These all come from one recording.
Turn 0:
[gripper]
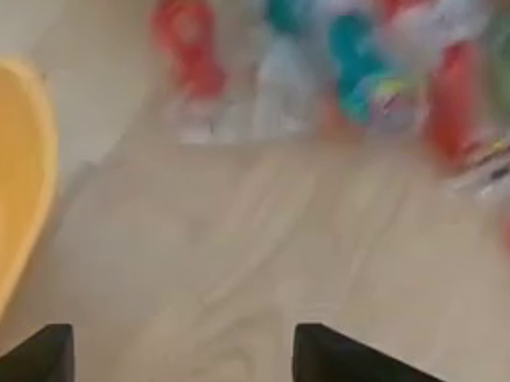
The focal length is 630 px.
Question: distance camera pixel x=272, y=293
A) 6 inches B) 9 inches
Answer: B)

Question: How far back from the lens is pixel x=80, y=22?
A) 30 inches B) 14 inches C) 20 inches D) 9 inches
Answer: D)

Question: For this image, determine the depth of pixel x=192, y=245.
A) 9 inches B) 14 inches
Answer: A)

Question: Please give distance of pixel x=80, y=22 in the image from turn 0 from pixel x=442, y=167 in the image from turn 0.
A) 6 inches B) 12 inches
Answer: A)

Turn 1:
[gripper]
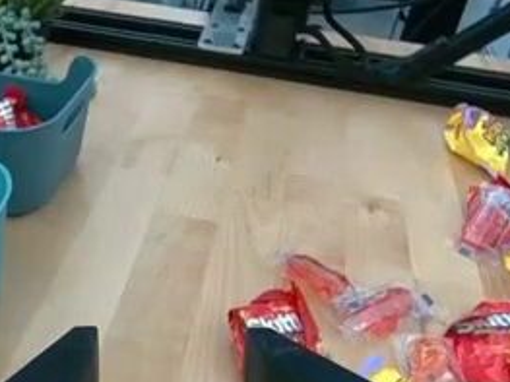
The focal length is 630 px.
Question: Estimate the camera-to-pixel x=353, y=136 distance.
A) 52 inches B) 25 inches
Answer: B)

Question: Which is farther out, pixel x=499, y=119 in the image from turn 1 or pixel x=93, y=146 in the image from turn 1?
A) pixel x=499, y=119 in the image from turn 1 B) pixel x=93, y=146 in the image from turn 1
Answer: A)

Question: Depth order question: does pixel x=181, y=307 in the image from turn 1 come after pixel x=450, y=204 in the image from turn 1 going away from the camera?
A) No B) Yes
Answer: A)

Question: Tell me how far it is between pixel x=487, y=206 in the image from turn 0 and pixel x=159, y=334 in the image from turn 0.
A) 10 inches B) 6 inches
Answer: B)

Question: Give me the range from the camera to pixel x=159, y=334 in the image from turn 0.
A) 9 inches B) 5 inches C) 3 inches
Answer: A)

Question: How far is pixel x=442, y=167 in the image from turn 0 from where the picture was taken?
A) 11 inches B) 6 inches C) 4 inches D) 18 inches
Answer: A)

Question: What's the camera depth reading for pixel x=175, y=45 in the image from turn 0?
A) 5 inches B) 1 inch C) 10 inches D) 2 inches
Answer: C)

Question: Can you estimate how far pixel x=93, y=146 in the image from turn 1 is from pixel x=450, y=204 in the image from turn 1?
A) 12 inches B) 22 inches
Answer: A)

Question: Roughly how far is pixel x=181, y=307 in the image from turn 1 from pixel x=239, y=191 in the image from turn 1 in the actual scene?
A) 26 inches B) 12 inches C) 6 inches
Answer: C)

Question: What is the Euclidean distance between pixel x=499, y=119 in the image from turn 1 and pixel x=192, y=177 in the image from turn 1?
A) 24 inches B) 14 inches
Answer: B)

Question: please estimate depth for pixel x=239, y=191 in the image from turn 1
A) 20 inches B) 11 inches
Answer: A)

